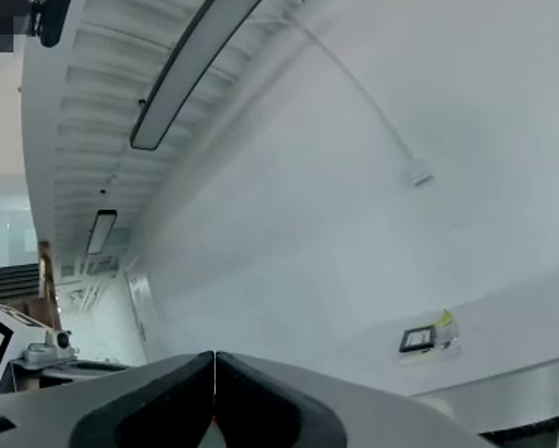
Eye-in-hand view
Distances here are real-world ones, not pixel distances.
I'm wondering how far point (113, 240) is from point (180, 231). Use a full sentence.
Point (113, 240) lies at a distance from point (180, 231) of about 1.80 meters.
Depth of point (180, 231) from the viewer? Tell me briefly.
Point (180, 231) appears at a camera distance of 2.10 meters.
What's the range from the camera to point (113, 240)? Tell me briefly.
The camera sees point (113, 240) at a depth of 2.90 meters.
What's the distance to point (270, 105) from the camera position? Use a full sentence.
From the viewpoint of this photo, point (270, 105) is 1.40 meters away.
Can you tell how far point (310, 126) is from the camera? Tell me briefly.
The camera sees point (310, 126) at a depth of 1.24 meters.
